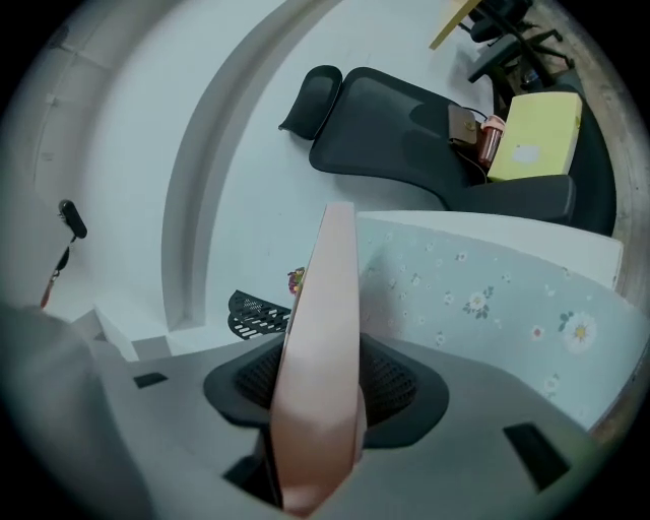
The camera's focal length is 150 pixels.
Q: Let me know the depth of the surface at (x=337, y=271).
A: Approx. 121 millimeters.
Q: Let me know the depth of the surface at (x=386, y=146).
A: Approx. 407 millimeters.
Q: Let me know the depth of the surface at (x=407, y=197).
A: Approx. 599 millimeters.
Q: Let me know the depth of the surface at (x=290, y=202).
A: Approx. 607 millimeters.
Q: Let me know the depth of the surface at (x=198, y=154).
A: Approx. 486 millimeters.
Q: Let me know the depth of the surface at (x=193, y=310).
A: Approx. 742 millimeters.
